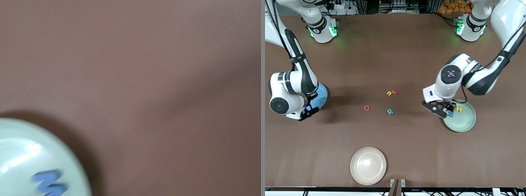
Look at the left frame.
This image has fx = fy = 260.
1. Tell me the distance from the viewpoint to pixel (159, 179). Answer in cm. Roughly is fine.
Close to 31 centimetres.
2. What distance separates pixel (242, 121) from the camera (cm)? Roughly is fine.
The depth is 29 centimetres.
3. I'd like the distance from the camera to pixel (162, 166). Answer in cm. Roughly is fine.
Around 30 centimetres.
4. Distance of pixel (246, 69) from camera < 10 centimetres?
No
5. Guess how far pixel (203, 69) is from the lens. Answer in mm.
About 288 millimetres.
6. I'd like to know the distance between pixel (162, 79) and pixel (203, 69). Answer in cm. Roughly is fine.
I'd say 5 centimetres.
